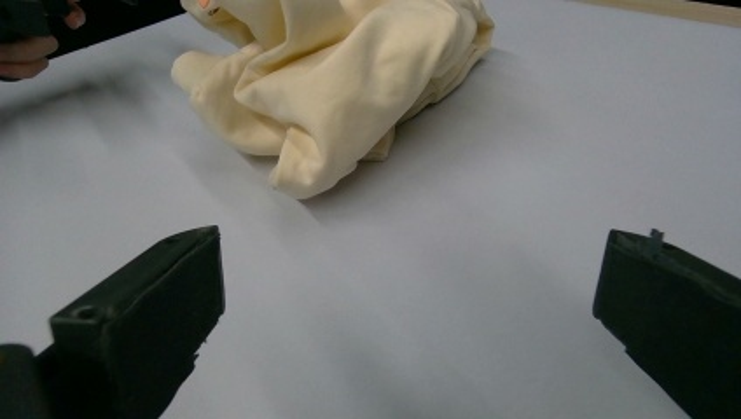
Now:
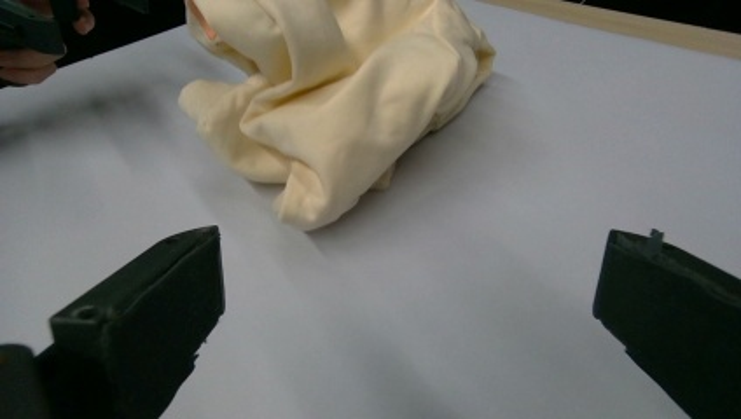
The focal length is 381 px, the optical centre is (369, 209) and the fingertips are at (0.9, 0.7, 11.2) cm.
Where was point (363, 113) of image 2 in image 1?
[359, 73]
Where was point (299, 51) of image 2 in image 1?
[293, 8]
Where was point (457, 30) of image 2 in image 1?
out of view
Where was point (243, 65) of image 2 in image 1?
[236, 36]
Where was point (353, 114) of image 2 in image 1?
[350, 73]
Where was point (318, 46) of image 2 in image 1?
[313, 5]
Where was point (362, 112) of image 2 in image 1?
[359, 72]
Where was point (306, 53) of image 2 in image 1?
[301, 10]
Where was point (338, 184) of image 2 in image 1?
[335, 145]
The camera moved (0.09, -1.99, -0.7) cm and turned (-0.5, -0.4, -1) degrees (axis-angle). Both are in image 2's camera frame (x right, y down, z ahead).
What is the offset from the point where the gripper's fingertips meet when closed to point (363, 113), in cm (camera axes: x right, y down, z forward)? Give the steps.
In image 1: (359, 73)
Lens distortion: small
With the camera's turn undone = (359, 73) rotated by (0.5, 0.4, 1) degrees = (364, 69)
Disparity in y = 69 - 113 = -44 px
Pixels from centre = 69 - 209 = -140 px
Depth = (focal length × move down - pixels from centre × move ahead) / disparity = (381 × (-1.99) - (-140) × (-0.7)) / (-44) = (-758.19 - 98) / (-44) = -856.19 / (-44) = 19.5 cm
Right of the camera = (x - centre x) × depth / focal length = (363 - 369) × 19.5 / 381 = -0.3 cm
Down from the camera = (y - centre y) × depth / focal length = (113 - 209) × 19.5 / 381 = -4.9 cm
Offset = (right, down, depth) - fingertips = (-0.3, -4.9, 19.5) - (0.9, 0.7, 11.2) = (-1.2, -5.6, 8.3) cm
Between the fingers? no
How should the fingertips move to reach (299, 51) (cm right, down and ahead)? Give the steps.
In image 1: (293, 8)
Lens distortion: small
With the camera's turn undone = (293, 8) rotated by (0.5, 0.4, 1) degrees = (299, 3)
Disparity in y = 3 - 51 = -48 px
Pixels from centre = 3 - 209 = -206 px
Depth = (focal length × move down - pixels from centre × move ahead) / disparity = (381 × (-1.99) - (-206) × (-0.7)) / (-48) = (-758.19 - 144.2) / (-48) = -902.39 / (-48) = 18.8 cm
Right of the camera = (x - centre x) × depth / focal length = (299 - 369) × 18.8 / 381 = -3.5 cm
Down from the camera = (y - centre y) × depth / focal length = (51 - 209) × 18.8 / 381 = -7.8 cm
Offset = (right, down, depth) - fingertips = (-3.5, -7.8, 18.8) - (0.9, 0.7, 11.2) = (-4.4, -8.5, 7.6) cm
Between the fingers? no
